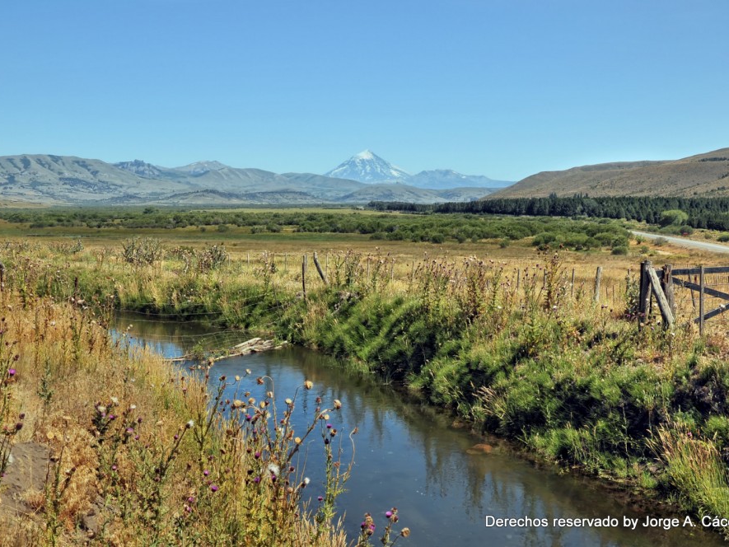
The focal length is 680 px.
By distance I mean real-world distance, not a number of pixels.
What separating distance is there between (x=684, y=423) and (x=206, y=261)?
18757mm

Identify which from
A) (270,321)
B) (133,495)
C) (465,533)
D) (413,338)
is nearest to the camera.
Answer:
(133,495)

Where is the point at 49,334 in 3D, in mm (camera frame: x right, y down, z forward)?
(-5016, 963, 10803)

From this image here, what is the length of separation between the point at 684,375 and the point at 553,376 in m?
2.13

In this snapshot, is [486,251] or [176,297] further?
[486,251]

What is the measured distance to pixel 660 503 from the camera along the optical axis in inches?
358

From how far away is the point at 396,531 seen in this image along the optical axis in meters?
8.38

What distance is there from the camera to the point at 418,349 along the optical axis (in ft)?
51.8

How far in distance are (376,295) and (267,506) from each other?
13881mm

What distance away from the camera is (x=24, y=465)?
6.34 meters

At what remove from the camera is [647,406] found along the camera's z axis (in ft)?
33.6

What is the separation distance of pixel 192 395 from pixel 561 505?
17.3 ft

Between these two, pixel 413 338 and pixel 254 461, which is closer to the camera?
pixel 254 461

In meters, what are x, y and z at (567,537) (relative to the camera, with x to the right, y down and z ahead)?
(2.49, 3.24, 8.34)

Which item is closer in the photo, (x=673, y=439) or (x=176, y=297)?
(x=673, y=439)

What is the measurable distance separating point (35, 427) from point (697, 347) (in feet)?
32.5

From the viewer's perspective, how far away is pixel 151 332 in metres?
20.4

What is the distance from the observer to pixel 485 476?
33.1ft

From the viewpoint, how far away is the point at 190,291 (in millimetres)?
23442

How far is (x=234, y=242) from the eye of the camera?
235 ft

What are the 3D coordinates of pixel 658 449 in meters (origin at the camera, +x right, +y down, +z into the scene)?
(4.20, 2.51, 9.73)

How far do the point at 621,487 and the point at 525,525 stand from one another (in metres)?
1.94

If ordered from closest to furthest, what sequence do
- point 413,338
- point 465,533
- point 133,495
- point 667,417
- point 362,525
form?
point 362,525
point 133,495
point 465,533
point 667,417
point 413,338
